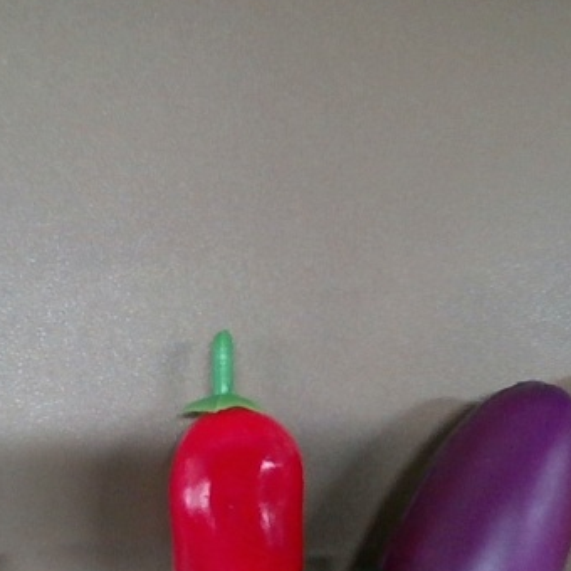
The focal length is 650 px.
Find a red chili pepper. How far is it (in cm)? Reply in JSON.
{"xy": [237, 563], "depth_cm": 14.3}
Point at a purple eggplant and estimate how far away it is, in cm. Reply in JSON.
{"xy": [491, 536], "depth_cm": 14.6}
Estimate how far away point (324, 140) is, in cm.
18.8
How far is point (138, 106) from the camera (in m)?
0.180
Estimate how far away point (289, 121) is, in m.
0.187
